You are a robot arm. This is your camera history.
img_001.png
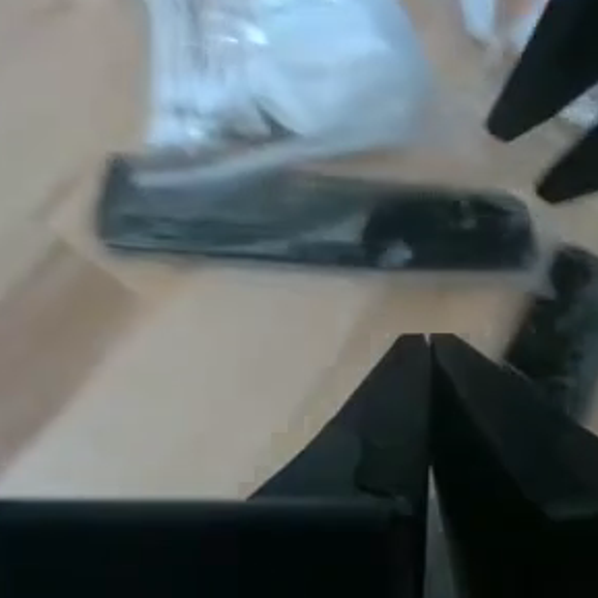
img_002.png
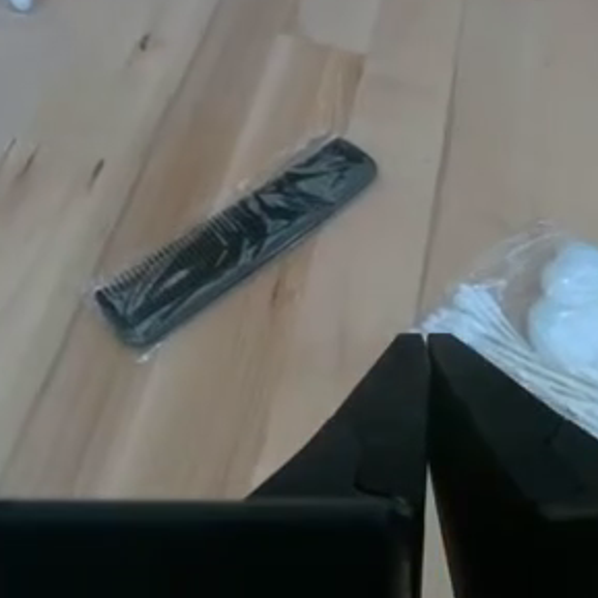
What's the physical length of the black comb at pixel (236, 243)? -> I'd guess 127 mm.
